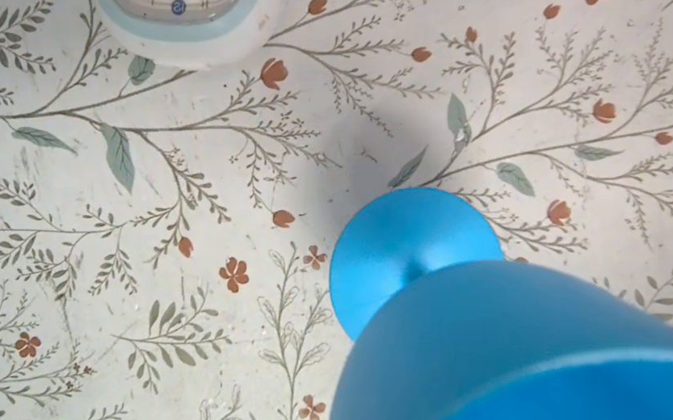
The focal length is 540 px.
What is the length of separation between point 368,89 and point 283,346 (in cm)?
13.8

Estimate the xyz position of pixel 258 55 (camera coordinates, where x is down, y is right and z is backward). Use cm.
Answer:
(-8.1, -4.4, -29.8)

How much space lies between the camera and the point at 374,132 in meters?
0.29

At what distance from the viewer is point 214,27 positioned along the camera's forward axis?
0.26 m

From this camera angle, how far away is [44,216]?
31.1 centimetres

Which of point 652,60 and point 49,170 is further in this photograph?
point 49,170

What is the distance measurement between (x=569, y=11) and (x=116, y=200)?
264 millimetres

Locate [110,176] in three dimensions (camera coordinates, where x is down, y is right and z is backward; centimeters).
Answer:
(-1.8, -12.9, -30.7)

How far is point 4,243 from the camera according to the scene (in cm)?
31.4

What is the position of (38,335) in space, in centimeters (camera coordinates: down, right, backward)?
(6.7, -17.1, -31.3)

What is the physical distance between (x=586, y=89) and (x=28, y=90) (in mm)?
310

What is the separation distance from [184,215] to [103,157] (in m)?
0.06

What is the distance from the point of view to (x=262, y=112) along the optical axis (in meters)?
0.30

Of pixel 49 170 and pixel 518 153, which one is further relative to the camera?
pixel 49 170

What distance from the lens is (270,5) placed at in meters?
0.27

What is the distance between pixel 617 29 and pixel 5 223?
352mm

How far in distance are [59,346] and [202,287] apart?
0.09 m

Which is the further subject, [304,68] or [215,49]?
[304,68]

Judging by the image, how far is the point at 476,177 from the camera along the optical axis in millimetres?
287

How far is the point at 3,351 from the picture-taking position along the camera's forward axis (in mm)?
315

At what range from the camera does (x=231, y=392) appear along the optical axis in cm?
30.2
